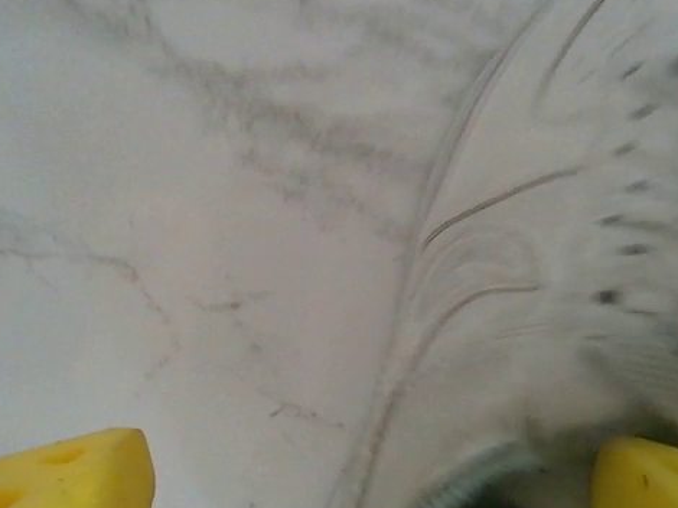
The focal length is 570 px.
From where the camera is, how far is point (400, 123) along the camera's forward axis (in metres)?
0.212

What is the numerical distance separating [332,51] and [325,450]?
14.7cm

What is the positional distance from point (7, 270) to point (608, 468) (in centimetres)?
19.8

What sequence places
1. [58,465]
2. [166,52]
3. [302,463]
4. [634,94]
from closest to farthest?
[58,465]
[634,94]
[302,463]
[166,52]

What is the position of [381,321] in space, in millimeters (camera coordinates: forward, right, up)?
(193, 15, -23)

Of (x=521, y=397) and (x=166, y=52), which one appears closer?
(x=521, y=397)

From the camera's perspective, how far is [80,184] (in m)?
0.209

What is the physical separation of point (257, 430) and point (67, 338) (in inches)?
2.86

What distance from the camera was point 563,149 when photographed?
0.143 meters

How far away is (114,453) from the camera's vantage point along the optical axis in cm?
8.3

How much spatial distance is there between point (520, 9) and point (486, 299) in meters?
0.156

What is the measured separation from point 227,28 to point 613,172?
0.521 ft

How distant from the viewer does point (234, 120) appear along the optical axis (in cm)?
21.4

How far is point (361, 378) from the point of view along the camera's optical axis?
0.615 feet

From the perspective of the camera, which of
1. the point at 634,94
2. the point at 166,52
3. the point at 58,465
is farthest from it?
the point at 166,52

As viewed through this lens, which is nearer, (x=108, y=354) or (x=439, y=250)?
(x=439, y=250)

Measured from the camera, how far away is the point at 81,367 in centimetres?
19.2

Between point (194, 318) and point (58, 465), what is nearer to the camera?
point (58, 465)

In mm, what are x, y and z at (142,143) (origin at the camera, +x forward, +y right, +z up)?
(213, -72, 40)

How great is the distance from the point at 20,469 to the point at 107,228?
0.139 m

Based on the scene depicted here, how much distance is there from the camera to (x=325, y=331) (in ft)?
0.631

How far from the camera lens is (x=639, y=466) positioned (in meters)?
0.077

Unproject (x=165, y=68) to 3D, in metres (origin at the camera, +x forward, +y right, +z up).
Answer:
(0.221, -0.066, 0.070)
